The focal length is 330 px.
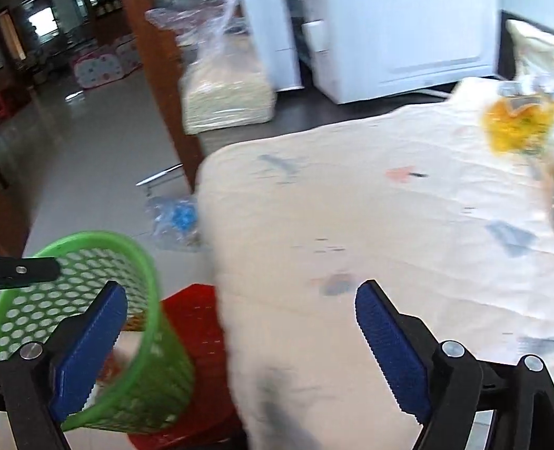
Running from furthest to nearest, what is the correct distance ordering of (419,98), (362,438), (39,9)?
(39,9), (419,98), (362,438)

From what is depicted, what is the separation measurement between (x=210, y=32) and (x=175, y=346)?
0.436 m

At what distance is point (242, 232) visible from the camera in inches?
10.14

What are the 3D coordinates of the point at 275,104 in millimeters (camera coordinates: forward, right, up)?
(418, 0, 162)

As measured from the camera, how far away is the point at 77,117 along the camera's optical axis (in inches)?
105.22

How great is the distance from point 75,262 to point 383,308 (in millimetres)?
440

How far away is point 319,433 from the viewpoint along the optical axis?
0.482ft

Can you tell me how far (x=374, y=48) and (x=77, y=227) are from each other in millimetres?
1658

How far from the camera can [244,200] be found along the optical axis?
282 mm

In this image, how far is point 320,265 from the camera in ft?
0.739

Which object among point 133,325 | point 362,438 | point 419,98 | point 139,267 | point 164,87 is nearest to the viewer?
point 362,438

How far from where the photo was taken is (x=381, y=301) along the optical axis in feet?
0.327

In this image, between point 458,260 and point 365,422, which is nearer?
point 365,422

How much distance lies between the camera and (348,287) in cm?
21.0

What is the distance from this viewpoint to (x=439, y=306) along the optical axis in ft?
0.616

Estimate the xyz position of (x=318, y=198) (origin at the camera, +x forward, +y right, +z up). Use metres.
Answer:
(0.271, 0.035, 0.022)

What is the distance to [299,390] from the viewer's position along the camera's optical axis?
0.167m

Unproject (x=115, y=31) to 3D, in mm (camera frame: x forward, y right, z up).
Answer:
(3501, -2190, 2673)

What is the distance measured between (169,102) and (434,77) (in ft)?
3.151

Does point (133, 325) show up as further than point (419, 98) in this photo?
Yes

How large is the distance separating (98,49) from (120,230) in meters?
3.206

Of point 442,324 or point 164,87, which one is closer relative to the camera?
point 442,324

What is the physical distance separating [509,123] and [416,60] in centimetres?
15.3
